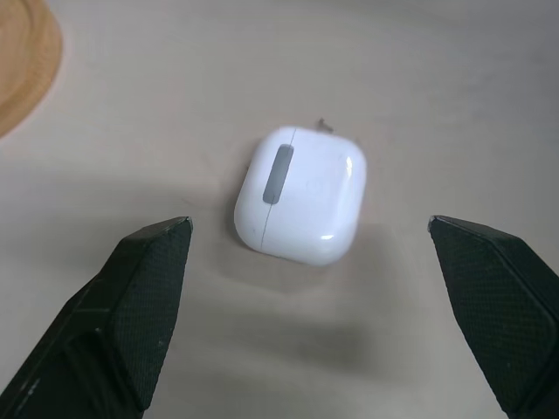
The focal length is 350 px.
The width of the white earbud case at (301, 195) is 1.7 in.
